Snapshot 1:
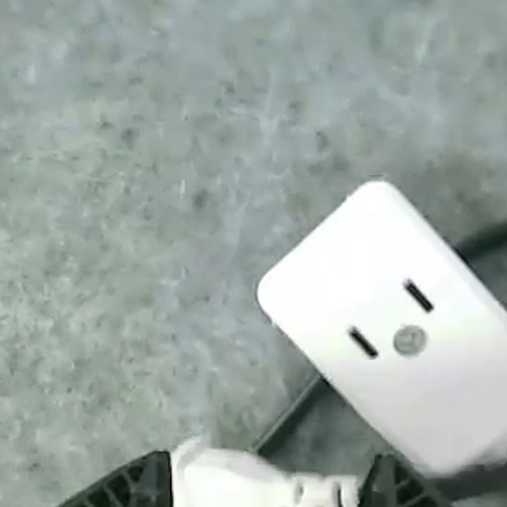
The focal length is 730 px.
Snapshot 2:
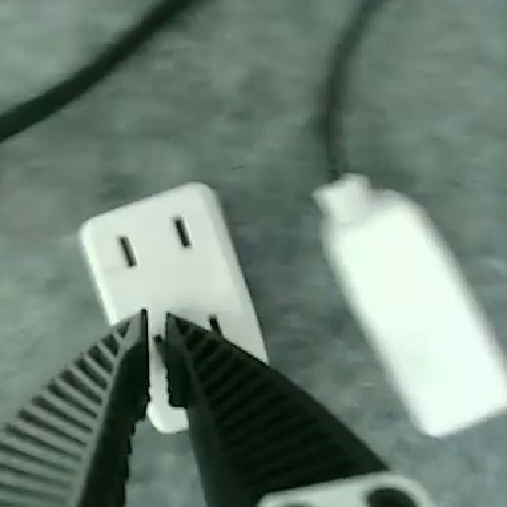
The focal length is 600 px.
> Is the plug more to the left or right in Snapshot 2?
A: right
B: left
A
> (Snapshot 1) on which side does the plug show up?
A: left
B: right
B
